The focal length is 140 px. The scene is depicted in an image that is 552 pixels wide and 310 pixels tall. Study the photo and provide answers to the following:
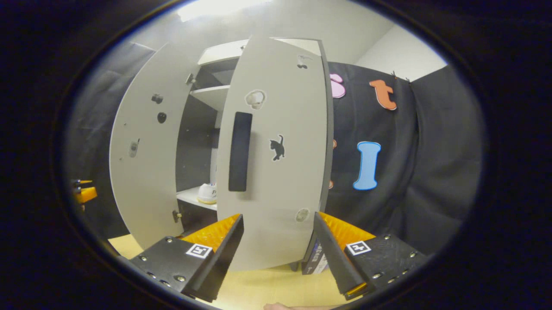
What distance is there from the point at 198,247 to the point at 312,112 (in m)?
0.37

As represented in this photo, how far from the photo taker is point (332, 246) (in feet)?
0.26

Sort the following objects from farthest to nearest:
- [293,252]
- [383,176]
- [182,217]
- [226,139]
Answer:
[383,176] → [182,217] → [293,252] → [226,139]

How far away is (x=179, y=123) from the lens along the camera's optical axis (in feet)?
1.32

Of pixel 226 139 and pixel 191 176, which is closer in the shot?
pixel 226 139

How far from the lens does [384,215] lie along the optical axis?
0.64m

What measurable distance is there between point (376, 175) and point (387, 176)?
0.09 m

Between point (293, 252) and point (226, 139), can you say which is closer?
point (226, 139)

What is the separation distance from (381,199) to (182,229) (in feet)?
3.55

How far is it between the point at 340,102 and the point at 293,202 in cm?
72.8

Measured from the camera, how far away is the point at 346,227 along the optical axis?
0.322ft

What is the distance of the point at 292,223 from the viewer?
325mm

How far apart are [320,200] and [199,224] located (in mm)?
554

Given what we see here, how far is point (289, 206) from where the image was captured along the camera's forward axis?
32.3 cm

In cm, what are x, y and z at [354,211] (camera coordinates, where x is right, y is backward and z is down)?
(47.9, -69.4, 37.0)

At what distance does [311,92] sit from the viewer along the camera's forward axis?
1.073ft

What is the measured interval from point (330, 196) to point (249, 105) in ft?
2.28

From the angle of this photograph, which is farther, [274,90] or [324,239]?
[274,90]

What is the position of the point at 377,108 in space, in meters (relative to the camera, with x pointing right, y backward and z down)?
(0.637, -0.647, -0.359)

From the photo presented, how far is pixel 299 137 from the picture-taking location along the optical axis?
1.065ft

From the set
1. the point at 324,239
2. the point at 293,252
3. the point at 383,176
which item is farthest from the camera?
the point at 383,176

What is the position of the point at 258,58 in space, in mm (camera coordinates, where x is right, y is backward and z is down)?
(-49, -286, -314)

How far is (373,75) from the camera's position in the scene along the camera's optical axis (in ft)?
2.11
